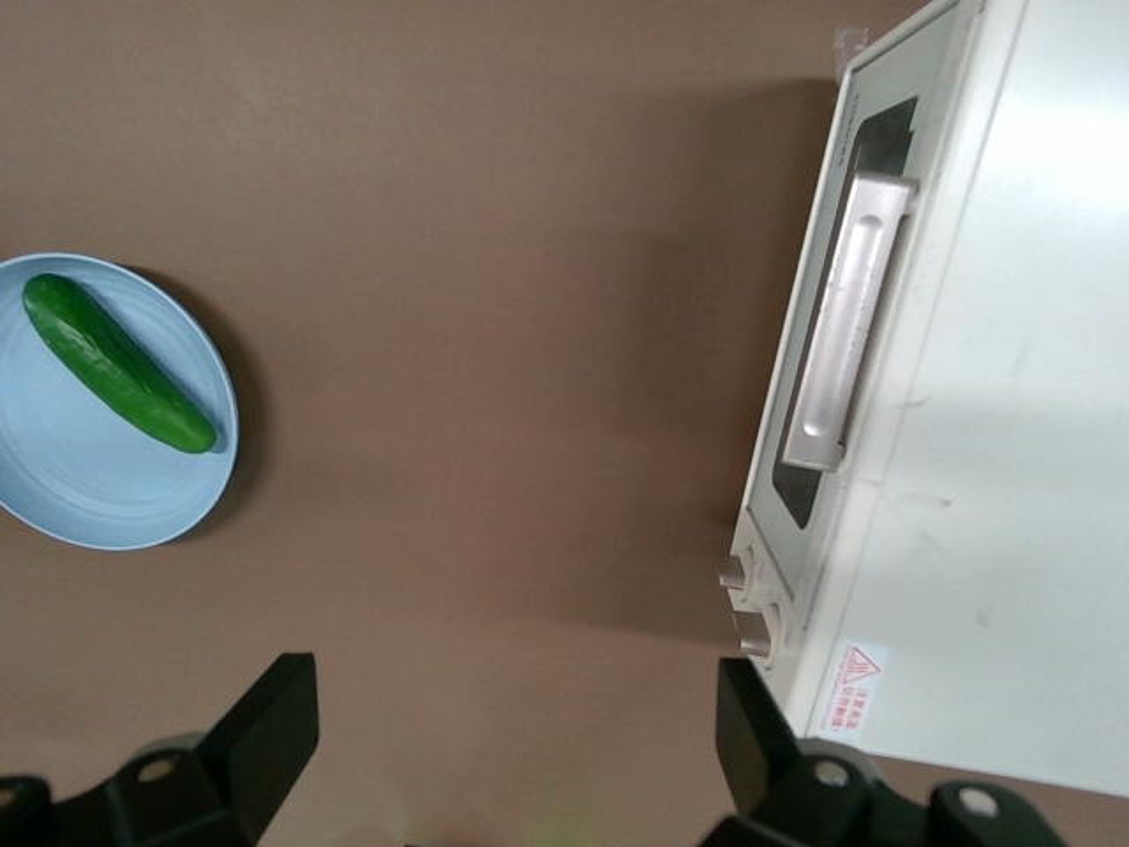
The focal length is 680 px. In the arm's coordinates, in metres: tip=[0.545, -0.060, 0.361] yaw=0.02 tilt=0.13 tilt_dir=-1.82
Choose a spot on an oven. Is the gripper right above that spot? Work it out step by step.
Oven: at (1004, 442)
Going straight down, the gripper lands at: (578, 372)
Offset right in the image ~ 0.194 m
Offset up in the image ~ 0.004 m
Image right, in the arm's axes = (cos(yaw), sin(yaw)) = (cos(0.02), sin(0.02)) = (1.000, 0.020)
Image up, in the arm's axes = (-sin(yaw), cos(yaw)) = (-0.020, 1.000)
Move = offset right * image right + offset up * image up = 0.194 * (1.000, 0.020) + 0.004 * (-0.020, 1.000) = (0.194, 0.008) m
Goal = tip + move = (0.545, -0.060) + (0.194, 0.008) = (0.739, -0.052) m
Distance to move = sqrt(0.194**2 + 0.008**2) = 0.194 m
Lined up (within 0.02 m)? 0.194 >= 0.02, so no
